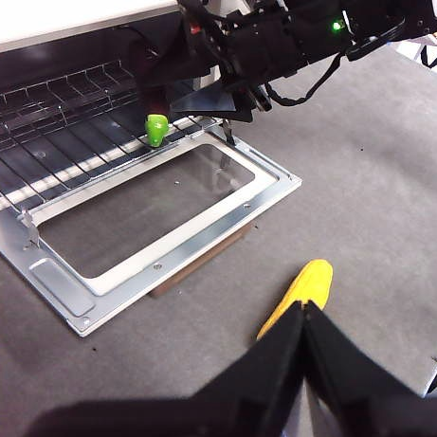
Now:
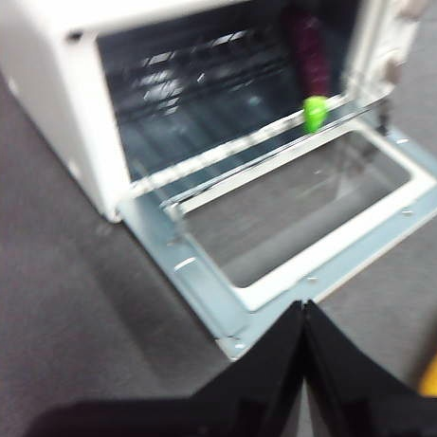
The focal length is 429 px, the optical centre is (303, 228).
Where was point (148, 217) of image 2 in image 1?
[5, 228]
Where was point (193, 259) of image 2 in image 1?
[47, 259]
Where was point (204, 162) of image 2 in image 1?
[61, 179]
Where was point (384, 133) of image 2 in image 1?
[233, 144]
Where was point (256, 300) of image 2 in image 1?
[104, 287]
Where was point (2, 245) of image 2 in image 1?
out of view
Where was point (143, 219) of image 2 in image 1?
[1, 230]
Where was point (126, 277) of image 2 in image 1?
out of view
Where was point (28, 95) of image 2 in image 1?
out of view
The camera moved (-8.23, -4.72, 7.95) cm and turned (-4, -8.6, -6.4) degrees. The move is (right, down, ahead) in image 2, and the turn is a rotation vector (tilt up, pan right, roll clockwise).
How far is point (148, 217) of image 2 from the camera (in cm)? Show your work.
In image 1: (5, 228)
Lens distortion: small
Without the rotation = (5, 228) rotated by (4, 8.6, 6.4) degrees = (94, 172)
Shift in x = 94 - 148 = -54 px
Pixels from centre = 94 - 303 = -209 px
Depth = (focal length · move right - pixels from centre · move ahead) / shift = (429 · (-8.23) - (-209) · 7.95) / (-54) = (-3530.67 - (-1661.55)) / (-54) = -1869.12 / (-54) = 34.6 cm
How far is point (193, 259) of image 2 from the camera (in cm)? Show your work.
In image 1: (47, 259)
Lens distortion: small
Without the rotation = (47, 259) rotated by (4, 8.6, 6.4) degrees = (128, 205)
Shift in x = 128 - 193 = -65 px
Pixels from centre = 128 - 303 = -175 px
Depth = (focal length · move right - pixels from centre · move ahead) / shift = (429 · (-8.23) - (-175) · 7.95) / (-65) = (-3530.67 - (-1391.25)) / (-65) = -2139.42 / (-65) = 32.9 cm
